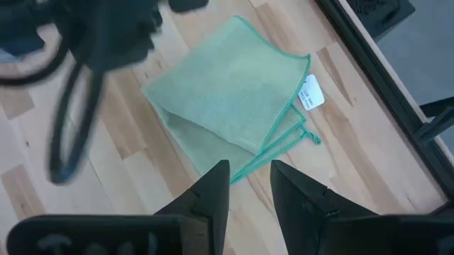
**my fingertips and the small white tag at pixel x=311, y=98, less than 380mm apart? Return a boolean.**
true

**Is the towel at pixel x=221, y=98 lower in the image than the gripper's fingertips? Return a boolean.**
false

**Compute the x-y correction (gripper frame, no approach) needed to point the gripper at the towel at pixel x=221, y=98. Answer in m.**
0.020m to the left; 0.027m down

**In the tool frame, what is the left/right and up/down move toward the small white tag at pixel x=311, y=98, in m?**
0.120m to the right; 0.026m down

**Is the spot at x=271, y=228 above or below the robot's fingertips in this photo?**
below

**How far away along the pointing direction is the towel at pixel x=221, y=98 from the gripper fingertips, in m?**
0.258m

